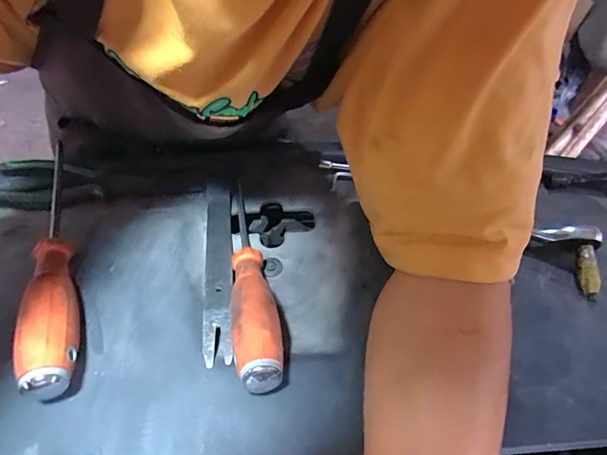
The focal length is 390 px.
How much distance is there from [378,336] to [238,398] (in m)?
0.095

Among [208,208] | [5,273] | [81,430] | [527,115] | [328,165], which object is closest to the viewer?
[527,115]

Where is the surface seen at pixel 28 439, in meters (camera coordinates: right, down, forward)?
(-0.160, 0.124, 0.229)

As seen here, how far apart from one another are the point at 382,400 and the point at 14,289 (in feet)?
0.916

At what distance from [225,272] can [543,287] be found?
248mm

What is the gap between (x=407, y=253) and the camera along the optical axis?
9.74 inches

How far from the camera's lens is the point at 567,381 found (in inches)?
10.23

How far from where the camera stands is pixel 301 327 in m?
0.302

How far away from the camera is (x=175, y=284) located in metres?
0.295

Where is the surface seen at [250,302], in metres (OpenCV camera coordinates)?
(-0.035, 0.049, 0.260)

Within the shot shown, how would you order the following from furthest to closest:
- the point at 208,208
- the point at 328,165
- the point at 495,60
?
1. the point at 328,165
2. the point at 208,208
3. the point at 495,60

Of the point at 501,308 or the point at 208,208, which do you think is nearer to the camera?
the point at 501,308

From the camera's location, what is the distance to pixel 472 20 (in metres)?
0.188

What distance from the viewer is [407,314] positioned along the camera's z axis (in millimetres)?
231

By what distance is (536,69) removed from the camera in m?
0.200

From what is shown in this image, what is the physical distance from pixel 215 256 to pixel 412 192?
0.584 ft

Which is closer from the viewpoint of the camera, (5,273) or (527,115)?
(527,115)

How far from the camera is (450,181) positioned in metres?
0.209

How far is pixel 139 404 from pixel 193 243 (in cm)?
13.3

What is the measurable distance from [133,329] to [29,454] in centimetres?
8.5

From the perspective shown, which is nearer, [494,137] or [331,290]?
[494,137]

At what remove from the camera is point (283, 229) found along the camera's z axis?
1.227ft

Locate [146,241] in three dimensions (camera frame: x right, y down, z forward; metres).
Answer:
(-0.129, 0.012, 0.325)
